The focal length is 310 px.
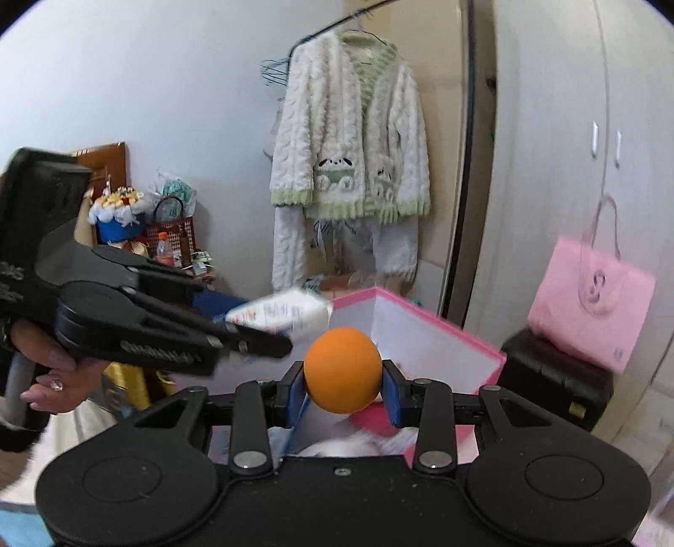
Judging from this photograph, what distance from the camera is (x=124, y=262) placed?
176mm

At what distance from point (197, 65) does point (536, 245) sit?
1.488 m

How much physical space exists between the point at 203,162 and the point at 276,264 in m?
0.662

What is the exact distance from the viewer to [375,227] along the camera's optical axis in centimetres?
118.8

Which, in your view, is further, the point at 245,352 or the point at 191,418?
the point at 245,352

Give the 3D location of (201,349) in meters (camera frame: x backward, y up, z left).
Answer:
(-0.136, -0.024, 0.066)

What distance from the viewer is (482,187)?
3.504 ft

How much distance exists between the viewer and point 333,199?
3.025 ft

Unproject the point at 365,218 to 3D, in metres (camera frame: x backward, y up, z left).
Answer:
(-1.020, 0.268, -0.076)

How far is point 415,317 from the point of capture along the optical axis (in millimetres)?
383

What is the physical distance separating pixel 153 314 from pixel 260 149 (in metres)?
1.414

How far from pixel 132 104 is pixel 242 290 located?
109.0 centimetres

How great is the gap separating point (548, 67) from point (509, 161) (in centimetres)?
34.0

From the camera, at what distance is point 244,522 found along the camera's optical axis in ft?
0.131

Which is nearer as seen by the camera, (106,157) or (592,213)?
(592,213)

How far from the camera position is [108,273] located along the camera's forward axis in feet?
0.488

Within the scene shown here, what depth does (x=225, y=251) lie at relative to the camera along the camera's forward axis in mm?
1451

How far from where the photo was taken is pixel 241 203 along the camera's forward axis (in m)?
1.400

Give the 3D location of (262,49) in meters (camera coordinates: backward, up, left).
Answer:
(-1.077, 1.151, 0.368)

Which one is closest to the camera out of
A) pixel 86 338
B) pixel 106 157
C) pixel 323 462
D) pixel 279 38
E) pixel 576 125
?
pixel 323 462

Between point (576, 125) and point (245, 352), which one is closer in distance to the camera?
point (245, 352)

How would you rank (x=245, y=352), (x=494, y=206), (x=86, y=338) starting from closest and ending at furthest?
(x=86, y=338), (x=245, y=352), (x=494, y=206)

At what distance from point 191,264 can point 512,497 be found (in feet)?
4.119
